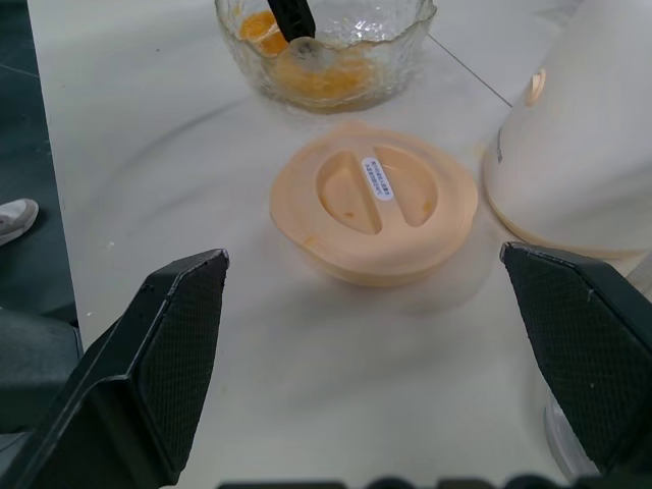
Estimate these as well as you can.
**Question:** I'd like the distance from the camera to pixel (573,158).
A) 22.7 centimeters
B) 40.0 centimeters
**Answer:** A

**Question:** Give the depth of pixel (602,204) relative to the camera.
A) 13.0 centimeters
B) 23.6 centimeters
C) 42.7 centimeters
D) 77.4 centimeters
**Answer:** B

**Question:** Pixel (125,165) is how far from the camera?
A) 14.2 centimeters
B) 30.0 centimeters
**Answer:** B

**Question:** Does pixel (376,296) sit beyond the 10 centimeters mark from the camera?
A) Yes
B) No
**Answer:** A

